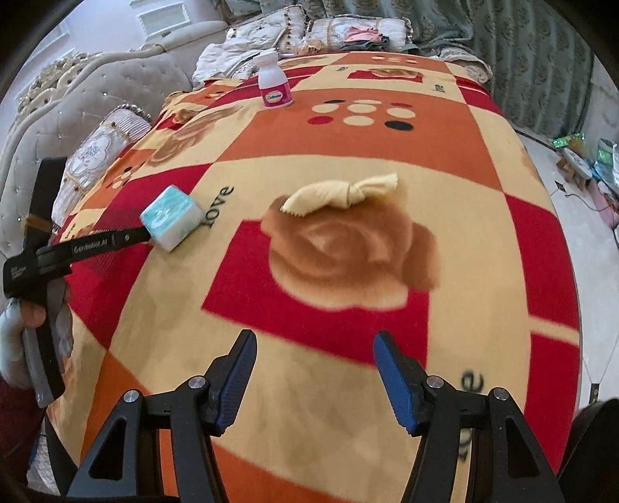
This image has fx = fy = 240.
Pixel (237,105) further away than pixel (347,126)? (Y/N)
Y.
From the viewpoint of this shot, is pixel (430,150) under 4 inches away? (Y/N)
N.
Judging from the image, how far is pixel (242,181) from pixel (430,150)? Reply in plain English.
Just about 8.0 inches.
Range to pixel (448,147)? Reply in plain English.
Estimated at 8.1 inches.
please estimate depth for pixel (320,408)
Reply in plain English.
The depth is 4.7 inches.
